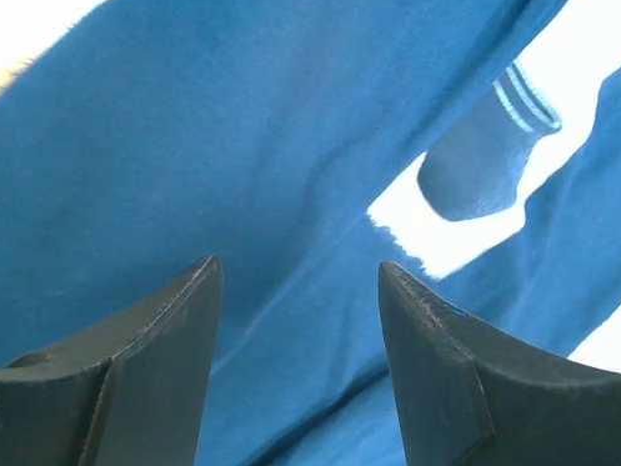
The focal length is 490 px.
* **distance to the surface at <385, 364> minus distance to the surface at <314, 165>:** 5 centimeters
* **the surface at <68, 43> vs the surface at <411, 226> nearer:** the surface at <68, 43>
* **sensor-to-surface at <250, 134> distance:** 16 centimeters
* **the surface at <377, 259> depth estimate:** 20 centimeters
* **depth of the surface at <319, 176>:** 17 centimeters
